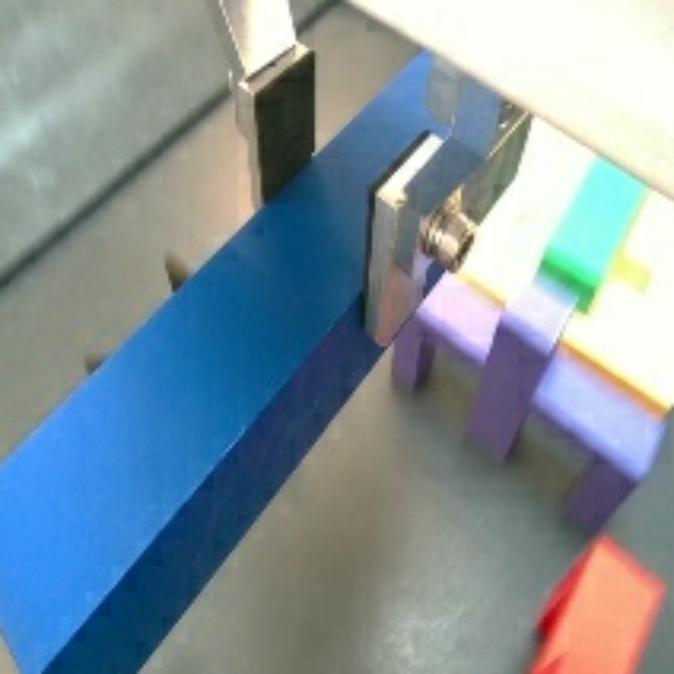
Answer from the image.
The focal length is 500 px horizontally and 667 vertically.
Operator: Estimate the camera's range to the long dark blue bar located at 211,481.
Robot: 4.2in.
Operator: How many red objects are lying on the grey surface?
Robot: There is one red object.
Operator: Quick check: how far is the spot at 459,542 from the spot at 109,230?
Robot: 14.4in.
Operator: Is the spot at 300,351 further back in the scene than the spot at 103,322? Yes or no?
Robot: No.
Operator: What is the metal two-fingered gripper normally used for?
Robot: Grasping and holding objects
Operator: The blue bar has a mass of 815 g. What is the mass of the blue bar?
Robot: 815 g
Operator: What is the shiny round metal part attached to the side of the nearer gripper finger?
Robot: A screw or bolt
